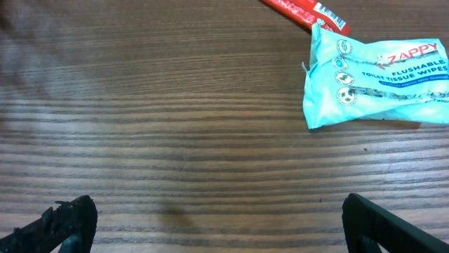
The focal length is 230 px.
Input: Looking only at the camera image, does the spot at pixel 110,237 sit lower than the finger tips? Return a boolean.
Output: true
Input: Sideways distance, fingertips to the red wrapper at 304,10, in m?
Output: right: 0.072m
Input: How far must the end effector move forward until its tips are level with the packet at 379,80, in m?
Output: 0.099m
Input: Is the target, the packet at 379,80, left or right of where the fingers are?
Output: right
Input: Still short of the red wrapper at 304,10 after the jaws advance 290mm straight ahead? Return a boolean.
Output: false
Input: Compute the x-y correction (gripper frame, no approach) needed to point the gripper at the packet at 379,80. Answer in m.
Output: right: 0.118m, up: 0.029m
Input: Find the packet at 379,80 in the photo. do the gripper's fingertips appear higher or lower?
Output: lower
